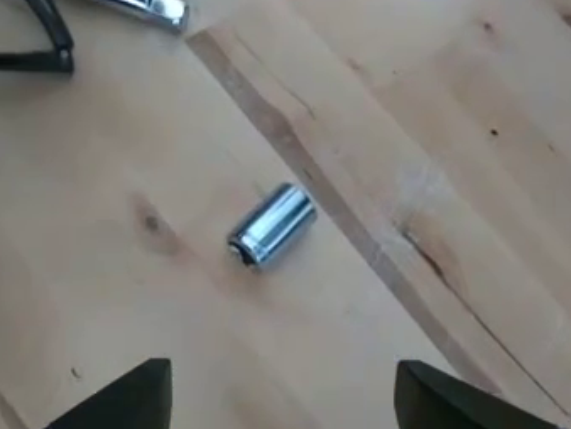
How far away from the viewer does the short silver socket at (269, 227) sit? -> 16.8 centimetres
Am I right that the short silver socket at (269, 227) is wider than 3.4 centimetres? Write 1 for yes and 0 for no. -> 0
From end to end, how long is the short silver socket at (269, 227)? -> 3.0 centimetres
